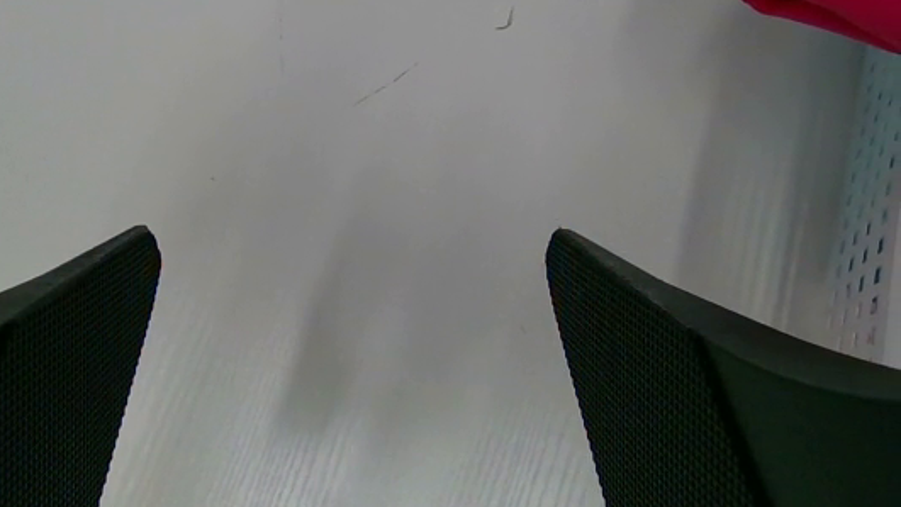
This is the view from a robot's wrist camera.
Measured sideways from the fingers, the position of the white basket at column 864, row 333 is 19.1 centimetres right.
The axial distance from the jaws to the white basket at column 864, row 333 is 2.9 centimetres.
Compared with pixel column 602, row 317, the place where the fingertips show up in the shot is higher.
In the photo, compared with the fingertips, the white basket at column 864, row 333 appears lower.
